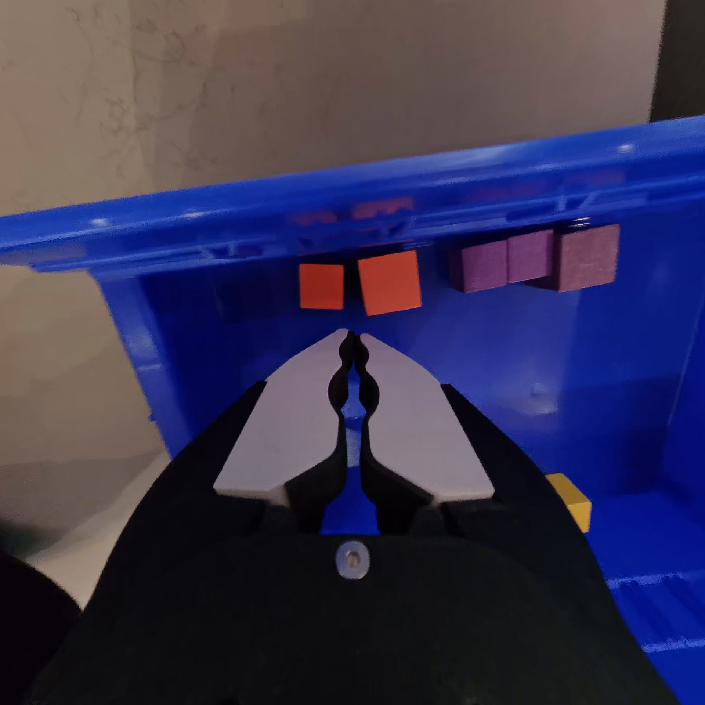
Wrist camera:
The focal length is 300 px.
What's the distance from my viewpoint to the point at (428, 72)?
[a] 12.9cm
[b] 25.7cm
a
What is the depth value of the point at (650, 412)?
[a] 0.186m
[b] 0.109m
a
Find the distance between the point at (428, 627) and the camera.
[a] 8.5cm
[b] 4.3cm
b
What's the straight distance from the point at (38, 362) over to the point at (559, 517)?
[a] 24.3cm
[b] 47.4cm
a
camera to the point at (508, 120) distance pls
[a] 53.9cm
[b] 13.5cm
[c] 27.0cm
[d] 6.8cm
b
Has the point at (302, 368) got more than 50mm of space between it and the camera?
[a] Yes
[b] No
a
